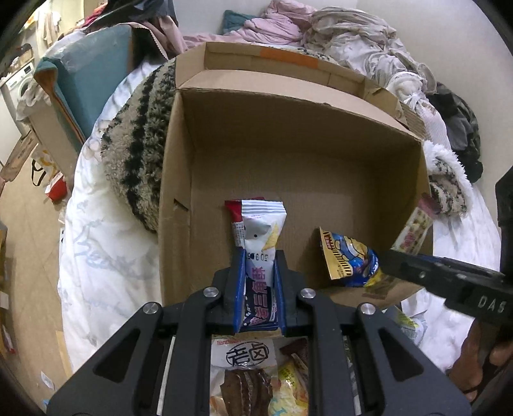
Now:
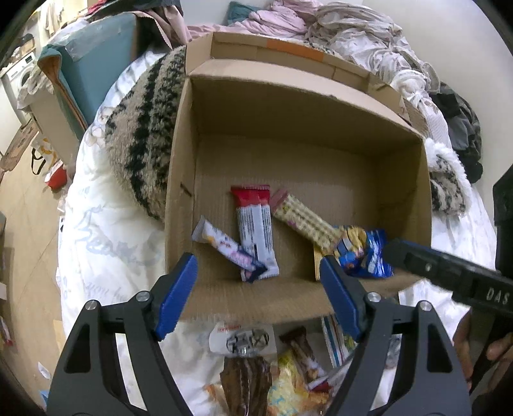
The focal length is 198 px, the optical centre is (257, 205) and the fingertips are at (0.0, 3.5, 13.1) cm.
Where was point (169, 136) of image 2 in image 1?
[163, 150]
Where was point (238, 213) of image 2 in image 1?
[233, 227]
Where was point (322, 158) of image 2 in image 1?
[319, 167]
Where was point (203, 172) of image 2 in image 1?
[199, 185]
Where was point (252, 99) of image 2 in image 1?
[244, 110]
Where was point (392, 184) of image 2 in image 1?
[392, 189]
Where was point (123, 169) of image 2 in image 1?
[119, 184]
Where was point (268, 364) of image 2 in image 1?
[269, 376]
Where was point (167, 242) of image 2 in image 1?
[161, 258]
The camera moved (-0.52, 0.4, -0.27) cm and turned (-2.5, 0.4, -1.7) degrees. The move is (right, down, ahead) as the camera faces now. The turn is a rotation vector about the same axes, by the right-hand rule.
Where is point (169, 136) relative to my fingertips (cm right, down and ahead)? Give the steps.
Same point in image 1: (163, 150)
Lens distortion: too large to triangulate
Depth by eye ≈ 18.4 cm
Right of the camera ≈ -9.3 cm
Down from the camera ≈ -7.2 cm
Offset = (right, down, depth) - fingertips = (-9.3, -7.2, 18.4) - (0.0, 3.5, 13.1) = (-9.3, -10.7, 5.3) cm
Would closing now pinch that exact spot? no
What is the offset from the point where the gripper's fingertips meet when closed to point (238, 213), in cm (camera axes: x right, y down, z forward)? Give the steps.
Same point in image 1: (233, 227)
Lens distortion: small
With the camera's turn undone = (233, 227) rotated by (2.5, -0.4, 1.7) degrees = (231, 218)
Shift in x = 231 - 238 = -7 px, too small to triangulate
Depth by eye ≈ 21.6 cm
Right of the camera = (x - centre x) · depth / focal length = (238 - 257) · 21.6 / 198 = -2.1 cm
Down from the camera = (y - centre y) · depth / focal length = (213 - 205) · 21.6 / 198 = 0.9 cm
Offset = (right, down, depth) - fingertips = (-2.1, 0.9, 21.6) - (0.0, 3.5, 13.1) = (-2.1, -2.6, 8.5) cm
Would closing now pinch that exact spot? no
